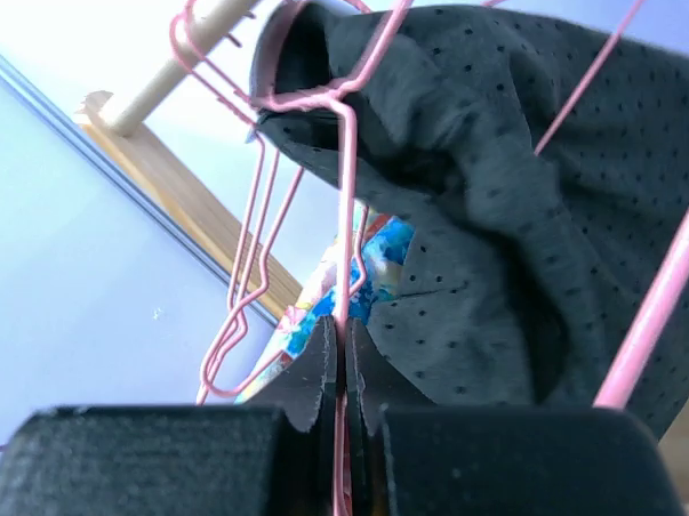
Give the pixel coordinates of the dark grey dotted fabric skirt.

[491, 193]

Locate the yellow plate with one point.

I can't find the yellow plate in this picture.

